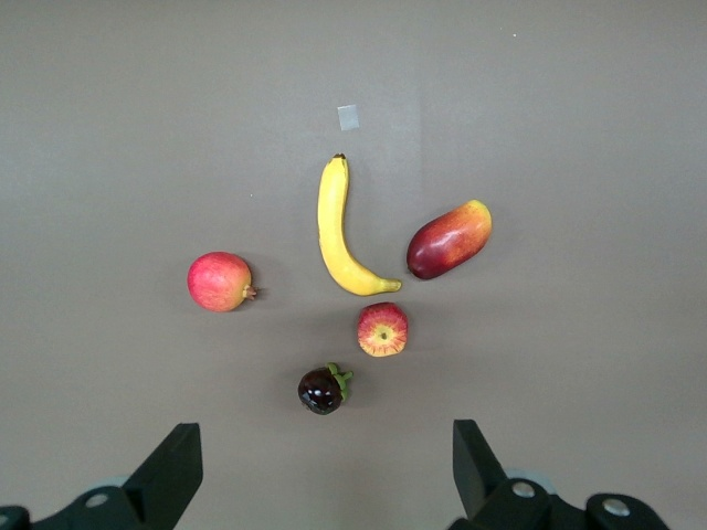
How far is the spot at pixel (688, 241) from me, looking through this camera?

0.552 m

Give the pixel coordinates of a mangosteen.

(323, 388)

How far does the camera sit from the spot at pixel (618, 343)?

0.576 m

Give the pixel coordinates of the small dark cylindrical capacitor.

No small dark cylindrical capacitor visible

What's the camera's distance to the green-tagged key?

Not in this picture

